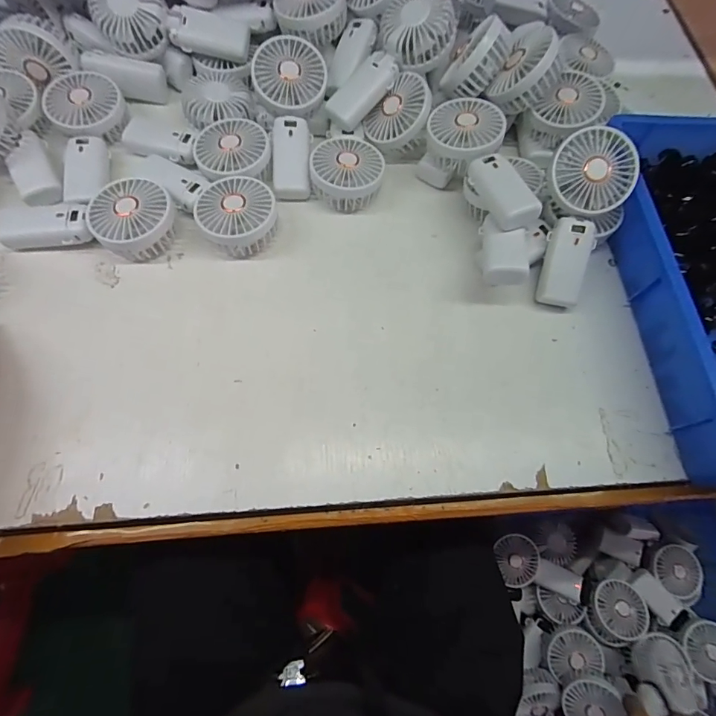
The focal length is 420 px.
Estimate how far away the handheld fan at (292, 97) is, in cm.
50.9
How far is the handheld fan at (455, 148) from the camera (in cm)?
50.6
